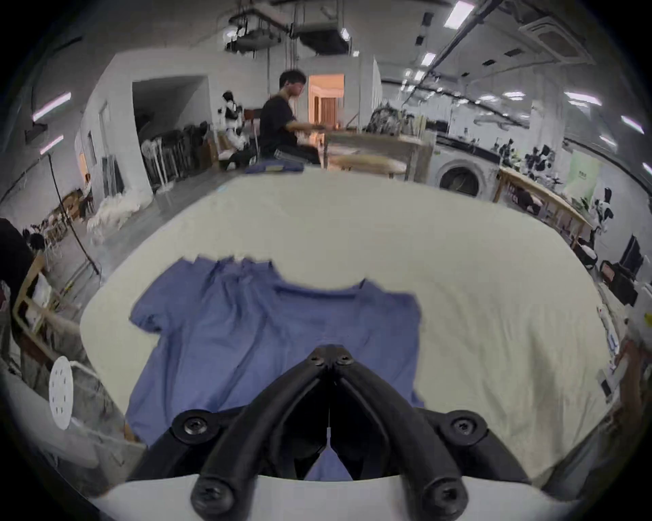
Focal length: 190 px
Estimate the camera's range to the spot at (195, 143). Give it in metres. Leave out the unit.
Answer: 3.079
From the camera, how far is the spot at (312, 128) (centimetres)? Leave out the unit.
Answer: 130.8
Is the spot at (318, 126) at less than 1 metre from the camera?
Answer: No.
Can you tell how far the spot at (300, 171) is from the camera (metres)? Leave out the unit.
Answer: 0.838
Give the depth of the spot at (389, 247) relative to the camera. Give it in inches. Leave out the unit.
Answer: 17.2
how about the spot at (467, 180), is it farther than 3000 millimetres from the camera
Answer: No.
